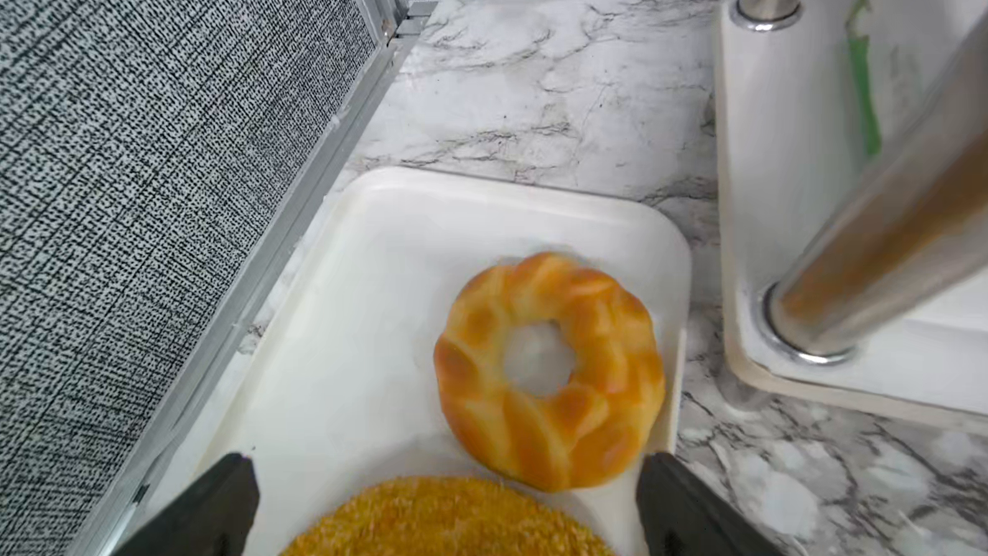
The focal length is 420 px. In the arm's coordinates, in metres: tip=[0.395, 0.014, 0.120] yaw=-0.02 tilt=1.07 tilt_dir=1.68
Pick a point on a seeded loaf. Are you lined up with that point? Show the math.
Seeded loaf: at (434, 541)
Where the gripper would land if lowered straight down: (484, 496)
Error right in the image ≈ -0.016 m
Error up in the image ≈ -0.013 m
Image right, in the arm's axes = (cos(yaw), sin(yaw)) = (cos(-0.02), sin(-0.02)) = (1.000, -0.020)
Image up, in the arm's axes = (-sin(yaw), cos(yaw)) = (0.020, 1.000)
Move = error right · image right + error up · image up = -0.016 · (1.000, -0.020) + (-0.013) · (0.020, 1.000) = (-0.016, -0.013) m
Goal = tip + move = (0.395, 0.014) + (-0.016, -0.013) = (0.379, 0.001) m
Length of the move = √((-0.016)² + (-0.013)²) = 0.021 m
Lined up (within 0.02 m)? 0.021 ≥ 0.02, so no
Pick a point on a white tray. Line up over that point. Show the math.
White tray: at (345, 308)
Where the gripper would land if lowered straight down: (484, 496)
Error right in the image ≈ -0.085 m
Error up in the image ≈ 0.097 m
Image right, in the arm's axes = (cos(yaw), sin(yaw)) = (cos(-0.02), sin(-0.02)) = (1.000, -0.020)
Image up, in the arm's axes = (-sin(yaw), cos(yaw)) = (0.020, 1.000)
Move = error right · image right + error up · image up = -0.085 · (1.000, -0.020) + 0.097 · (0.020, 1.000) = (-0.083, 0.099) m
Goal = tip + move = (0.395, 0.014) + (-0.083, 0.099) = (0.312, 0.113) m
Length of the move = √((-0.083)² + 0.099²) = 0.129 m
Lined up before moving (within 0.02 m)? 0.129 ≥ 0.02, so no
